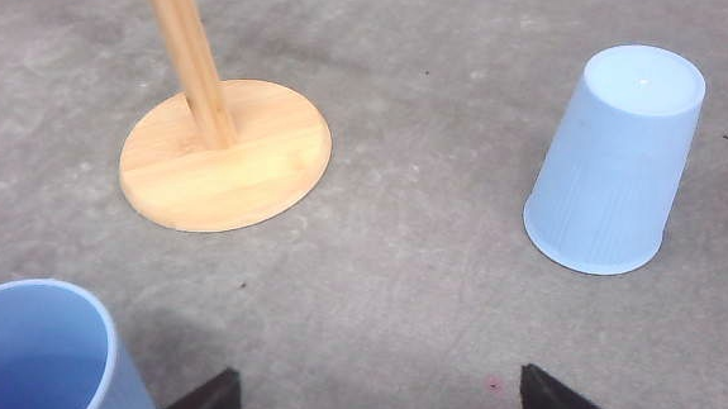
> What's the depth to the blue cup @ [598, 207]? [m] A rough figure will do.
0.31 m
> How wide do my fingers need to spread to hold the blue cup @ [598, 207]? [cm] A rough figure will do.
7 cm
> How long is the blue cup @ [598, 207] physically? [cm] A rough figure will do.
13 cm
